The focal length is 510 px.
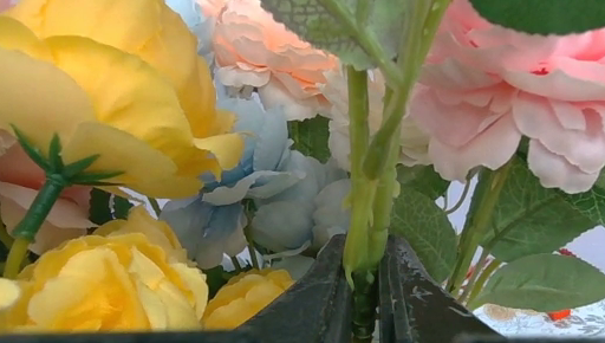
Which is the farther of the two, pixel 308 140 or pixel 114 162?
pixel 308 140

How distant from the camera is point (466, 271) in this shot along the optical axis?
0.478ft

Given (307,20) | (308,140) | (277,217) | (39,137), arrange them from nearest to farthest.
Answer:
(307,20) → (39,137) → (277,217) → (308,140)

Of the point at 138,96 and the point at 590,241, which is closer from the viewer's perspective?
the point at 138,96

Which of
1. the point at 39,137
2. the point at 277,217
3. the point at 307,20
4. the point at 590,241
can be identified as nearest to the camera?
the point at 307,20

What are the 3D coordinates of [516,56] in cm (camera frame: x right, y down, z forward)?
(4.1, -2.2, 9.3)

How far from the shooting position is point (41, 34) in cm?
9.7

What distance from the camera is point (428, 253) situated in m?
0.15

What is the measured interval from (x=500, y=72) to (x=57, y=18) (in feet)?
0.27

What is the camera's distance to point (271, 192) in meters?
0.18

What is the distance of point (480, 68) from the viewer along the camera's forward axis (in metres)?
0.10

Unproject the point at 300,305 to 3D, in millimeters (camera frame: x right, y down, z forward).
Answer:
(0, 24, 90)

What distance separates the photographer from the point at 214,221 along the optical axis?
183 millimetres

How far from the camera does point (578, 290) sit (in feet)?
0.46

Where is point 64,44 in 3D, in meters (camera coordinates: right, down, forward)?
(-0.041, -0.022, 0.095)

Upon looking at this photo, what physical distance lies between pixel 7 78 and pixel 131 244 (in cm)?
4.1

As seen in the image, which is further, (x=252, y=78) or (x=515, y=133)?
(x=252, y=78)

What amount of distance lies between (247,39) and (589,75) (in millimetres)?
155

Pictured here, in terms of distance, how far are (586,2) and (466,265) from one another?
0.314ft

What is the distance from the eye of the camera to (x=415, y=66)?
8.9cm

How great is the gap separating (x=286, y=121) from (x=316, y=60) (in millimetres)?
29

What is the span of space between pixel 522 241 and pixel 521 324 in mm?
524

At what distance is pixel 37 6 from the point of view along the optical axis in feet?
0.32
